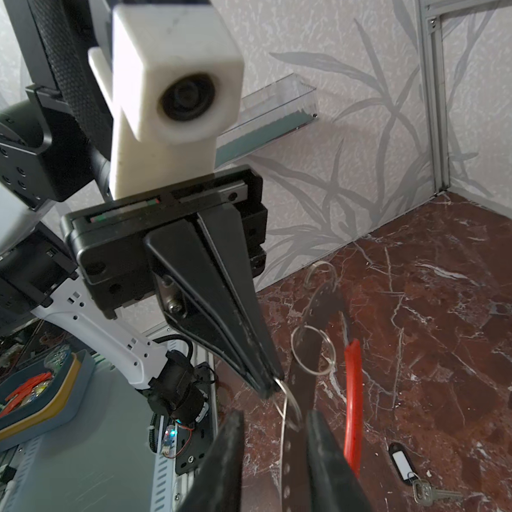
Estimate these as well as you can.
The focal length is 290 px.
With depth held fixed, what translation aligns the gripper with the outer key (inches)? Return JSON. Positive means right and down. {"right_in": 7.7, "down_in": 12.4}
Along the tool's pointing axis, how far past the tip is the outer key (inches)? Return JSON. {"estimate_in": 5.1}
